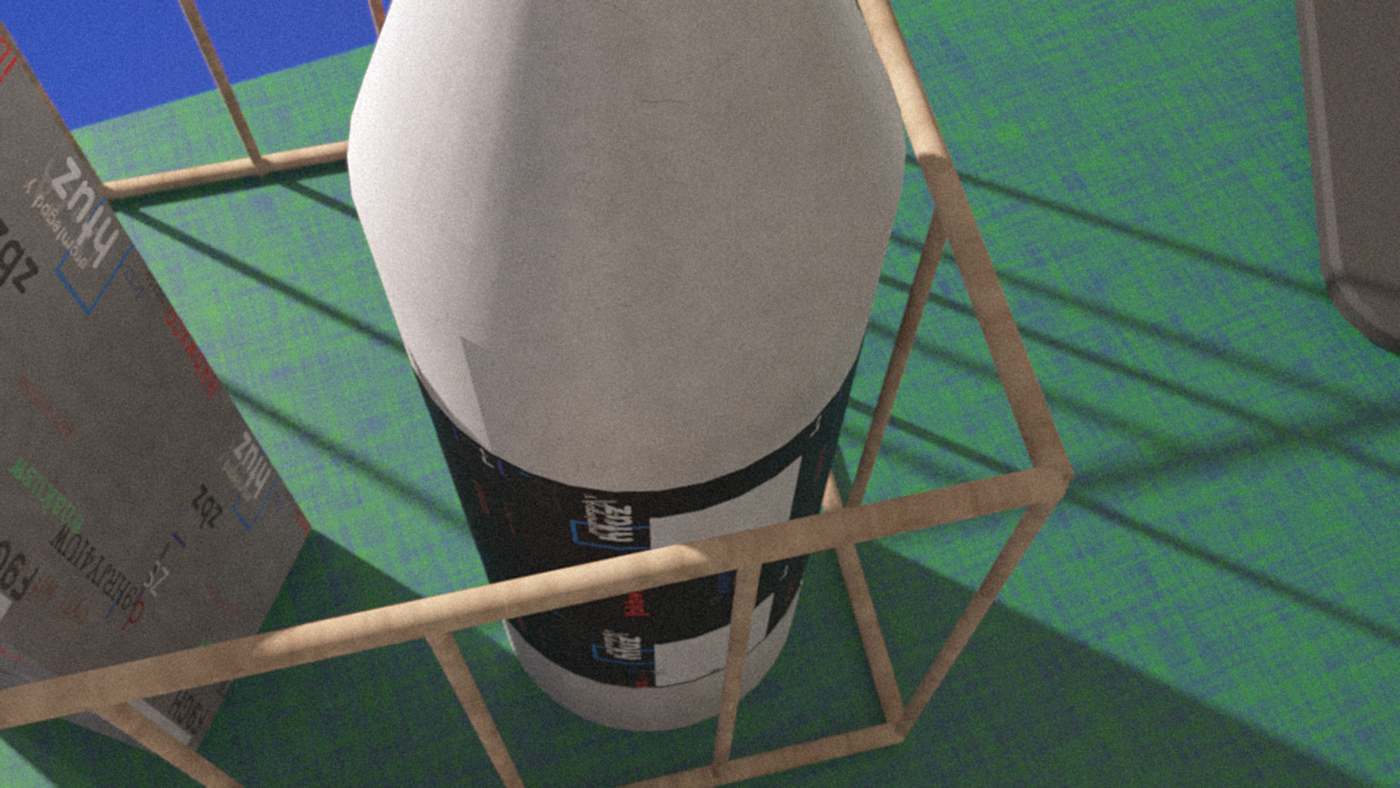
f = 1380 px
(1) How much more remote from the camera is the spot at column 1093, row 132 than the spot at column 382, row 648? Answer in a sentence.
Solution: Along the viewing axis, the spot at column 1093, row 132 lies beyond the spot at column 382, row 648 by 7.8cm.
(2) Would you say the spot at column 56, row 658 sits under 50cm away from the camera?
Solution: Yes.
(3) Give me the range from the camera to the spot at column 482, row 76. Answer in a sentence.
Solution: The spot at column 482, row 76 has a depth from the camera of 15.0cm.
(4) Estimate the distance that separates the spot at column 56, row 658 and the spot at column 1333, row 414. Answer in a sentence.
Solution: The distance separating the spot at column 56, row 658 and the spot at column 1333, row 414 is roughly 32.3cm.
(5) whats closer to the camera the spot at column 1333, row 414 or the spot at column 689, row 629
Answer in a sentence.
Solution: For the spot at column 1333, row 414 versus the spot at column 689, row 629, closer to the camera is the spot at column 689, row 629.
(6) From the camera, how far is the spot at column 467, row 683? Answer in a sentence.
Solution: Measured from the camera, the spot at column 467, row 683 is 21.4cm away.
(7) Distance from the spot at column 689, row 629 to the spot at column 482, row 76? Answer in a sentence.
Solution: Measured point to point, the spot at column 482, row 76 and the spot at column 689, row 629 are 14.4cm apart.
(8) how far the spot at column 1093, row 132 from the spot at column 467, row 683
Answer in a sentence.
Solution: A string stretched from the spot at column 1093, row 132 to the spot at column 467, row 683 would measure 29.0cm.
